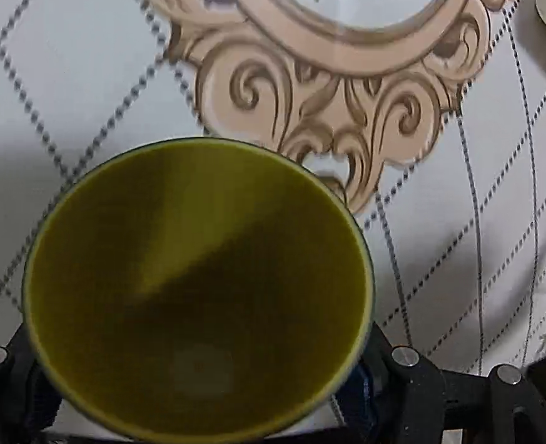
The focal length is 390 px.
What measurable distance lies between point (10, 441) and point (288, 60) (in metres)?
0.146

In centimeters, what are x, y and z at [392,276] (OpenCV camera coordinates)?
(6.3, 2.9, 19.2)

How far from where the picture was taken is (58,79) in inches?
4.64

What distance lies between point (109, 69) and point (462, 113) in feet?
0.531

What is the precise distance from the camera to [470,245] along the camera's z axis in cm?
20.2

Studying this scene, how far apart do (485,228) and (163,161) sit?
0.192m

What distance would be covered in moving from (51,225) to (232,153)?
0.142ft

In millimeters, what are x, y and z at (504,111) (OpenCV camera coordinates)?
(130, -54, 177)

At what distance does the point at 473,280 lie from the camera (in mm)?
215

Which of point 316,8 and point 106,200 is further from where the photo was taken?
point 316,8

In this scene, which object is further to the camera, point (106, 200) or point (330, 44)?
point (330, 44)

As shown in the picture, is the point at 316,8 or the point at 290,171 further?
the point at 316,8

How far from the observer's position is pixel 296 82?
0.143 meters

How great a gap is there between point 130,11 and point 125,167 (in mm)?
75

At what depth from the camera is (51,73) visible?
0.116 meters

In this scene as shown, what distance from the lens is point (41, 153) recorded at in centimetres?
12.6

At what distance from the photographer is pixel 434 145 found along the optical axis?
0.171m

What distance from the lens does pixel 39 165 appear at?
5.02 inches

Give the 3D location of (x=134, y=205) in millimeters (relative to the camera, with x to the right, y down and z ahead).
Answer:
(-33, -4, 87)

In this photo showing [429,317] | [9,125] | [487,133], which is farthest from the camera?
[429,317]

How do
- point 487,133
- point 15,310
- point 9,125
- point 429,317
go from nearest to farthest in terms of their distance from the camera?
point 9,125 → point 15,310 → point 487,133 → point 429,317

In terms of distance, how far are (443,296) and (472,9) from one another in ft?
0.510

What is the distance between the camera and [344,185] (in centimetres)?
16.5
